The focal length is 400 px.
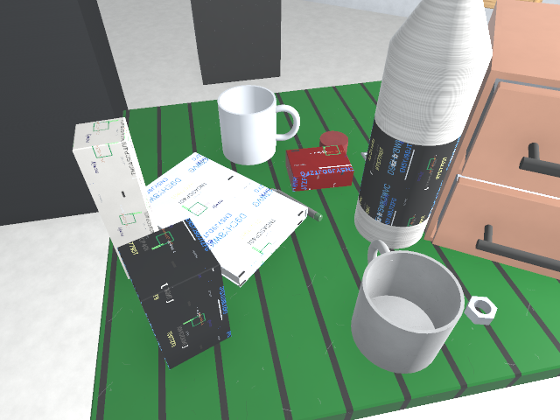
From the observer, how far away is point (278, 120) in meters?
0.708

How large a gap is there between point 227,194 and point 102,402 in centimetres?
28.3

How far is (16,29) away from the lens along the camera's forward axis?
1.225m

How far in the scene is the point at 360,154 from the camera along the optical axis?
0.640 metres

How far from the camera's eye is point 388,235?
0.491 m

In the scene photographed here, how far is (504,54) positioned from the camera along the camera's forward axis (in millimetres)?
381

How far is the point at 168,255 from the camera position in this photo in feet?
1.107

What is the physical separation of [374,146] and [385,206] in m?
0.071

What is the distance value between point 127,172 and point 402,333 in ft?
0.924

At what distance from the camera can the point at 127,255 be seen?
13.29 inches

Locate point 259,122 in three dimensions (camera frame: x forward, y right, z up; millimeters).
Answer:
(572, -30, 123)

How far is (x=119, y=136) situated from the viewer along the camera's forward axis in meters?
0.349

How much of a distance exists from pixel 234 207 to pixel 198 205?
1.90 inches

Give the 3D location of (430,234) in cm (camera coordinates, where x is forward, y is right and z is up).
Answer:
(50.7, 18.5, -3.0)

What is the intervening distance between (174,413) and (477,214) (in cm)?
36.9

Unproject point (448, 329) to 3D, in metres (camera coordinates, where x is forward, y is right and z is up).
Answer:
(0.347, 0.141, -0.100)

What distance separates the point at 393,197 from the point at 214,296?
22.3 cm

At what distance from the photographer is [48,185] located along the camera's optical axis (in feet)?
5.399
